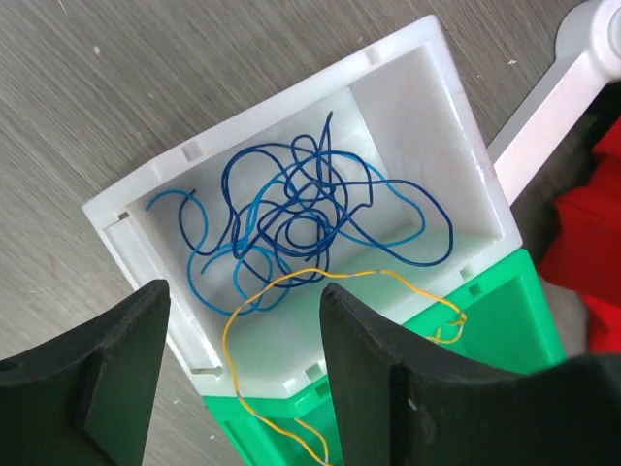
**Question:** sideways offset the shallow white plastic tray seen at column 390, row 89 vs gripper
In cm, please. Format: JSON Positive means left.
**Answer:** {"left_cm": -7.7}

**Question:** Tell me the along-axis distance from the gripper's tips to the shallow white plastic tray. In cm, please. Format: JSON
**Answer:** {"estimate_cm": 11.8}

